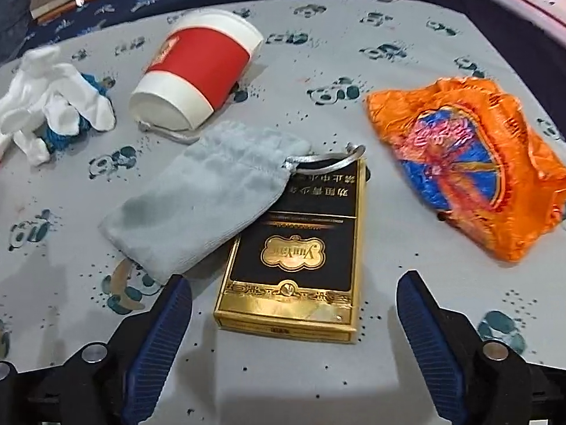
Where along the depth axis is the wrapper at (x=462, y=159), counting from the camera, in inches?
approx. 7.1in
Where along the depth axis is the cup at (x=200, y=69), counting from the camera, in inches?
approx. 8.4in
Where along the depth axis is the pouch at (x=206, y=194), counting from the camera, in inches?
approx. 6.9in
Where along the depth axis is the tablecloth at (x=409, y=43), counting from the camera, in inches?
approx. 11.1in
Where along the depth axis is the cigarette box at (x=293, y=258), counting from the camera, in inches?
approx. 5.7in
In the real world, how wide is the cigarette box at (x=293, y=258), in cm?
approx. 5.2cm
